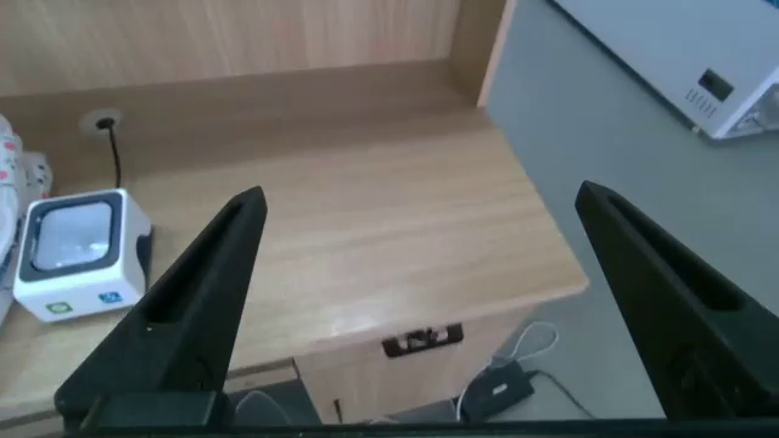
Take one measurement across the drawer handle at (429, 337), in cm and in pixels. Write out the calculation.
True size ≈ 10.7 cm
Opposite edges: (383, 349), (461, 330)
Size in pixels = √((461 − 383)² + (349 − 330)²) = 80 px
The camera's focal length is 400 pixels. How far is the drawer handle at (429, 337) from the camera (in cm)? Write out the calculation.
Depth = focal length × true size / size in pixels = 400 × 10.7 / 80 = 53.5 cm
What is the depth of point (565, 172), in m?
1.839
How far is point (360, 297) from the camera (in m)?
0.445
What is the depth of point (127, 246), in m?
0.402
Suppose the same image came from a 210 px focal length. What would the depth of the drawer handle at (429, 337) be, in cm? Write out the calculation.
Depth = focal length × true size / size in pixels = 210 × 10.7 / 80 = 28.1 cm
